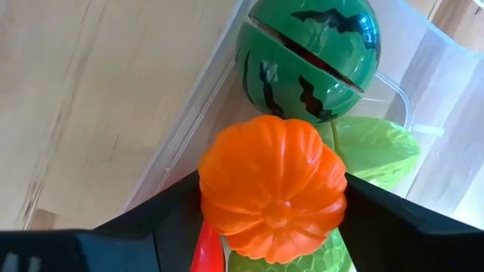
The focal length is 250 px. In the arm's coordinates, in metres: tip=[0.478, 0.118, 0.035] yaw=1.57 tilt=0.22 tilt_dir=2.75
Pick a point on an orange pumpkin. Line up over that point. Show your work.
Orange pumpkin: at (272, 190)
Spot straight below the gripper: (269, 179)
Gap right in the image: about -0.005 m
Gap up in the image: about 0.007 m (measured in the arm's xy plane; from this camera angle, the point appears below the landing spot)
Image right, in the arm's axes = (cos(yaw), sin(yaw)) = (cos(1.57), sin(1.57)) = (0.001, 1.000)
Image up, in the arm's axes = (-sin(yaw), cos(yaw)) = (-1.000, 0.001)
Move = gap right * image right + gap up * image up = -0.005 * (0.001, 1.000) + 0.007 * (-1.000, 0.001) = (-0.007, -0.005) m
New position = tip + move = (0.478, 0.118) + (-0.007, -0.005) = (0.471, 0.113) m
Length of the move = sqrt((-0.007)^2 + (-0.005)^2) = 0.009 m
Lined up before moving (within 0.02 m)? 0.009 < 0.02, so yes
